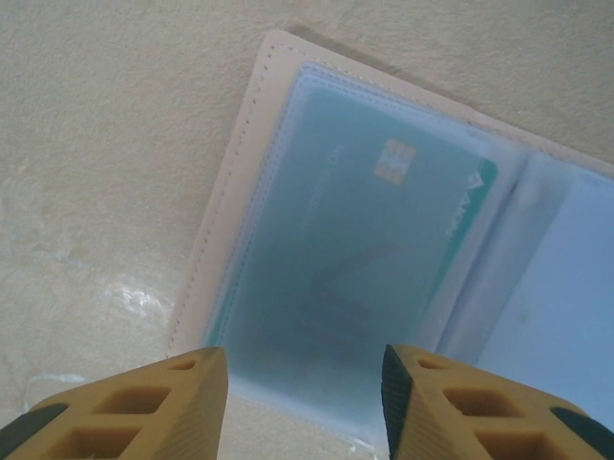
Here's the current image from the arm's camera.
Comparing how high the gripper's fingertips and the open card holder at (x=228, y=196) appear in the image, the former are lower.
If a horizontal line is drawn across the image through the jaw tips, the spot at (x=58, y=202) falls above it.
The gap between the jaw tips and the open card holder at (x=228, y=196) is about 2.1 in.
